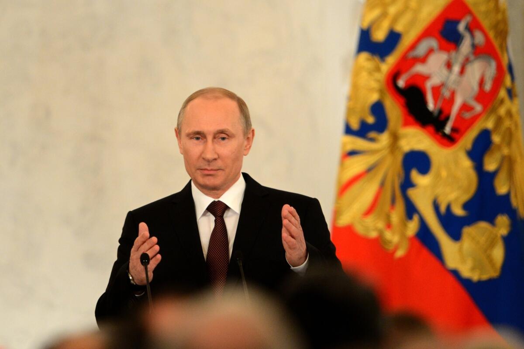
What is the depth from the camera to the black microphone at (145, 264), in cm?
970.3
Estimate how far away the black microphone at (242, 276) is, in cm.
974.3
